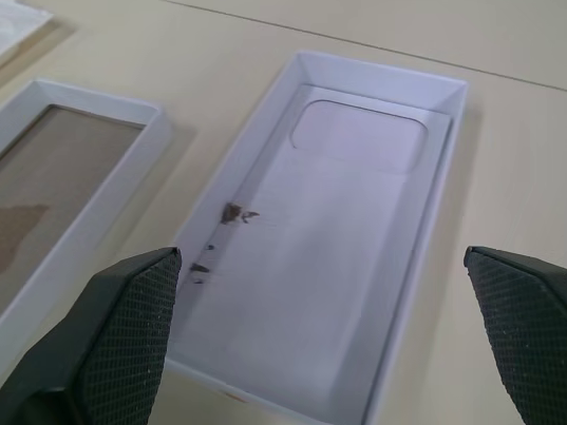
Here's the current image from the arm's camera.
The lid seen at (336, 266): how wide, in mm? 113 mm
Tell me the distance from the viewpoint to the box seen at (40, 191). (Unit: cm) 25.4 cm
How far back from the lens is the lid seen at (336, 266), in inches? 8.2 in
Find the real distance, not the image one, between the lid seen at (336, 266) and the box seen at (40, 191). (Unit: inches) 7.3 in
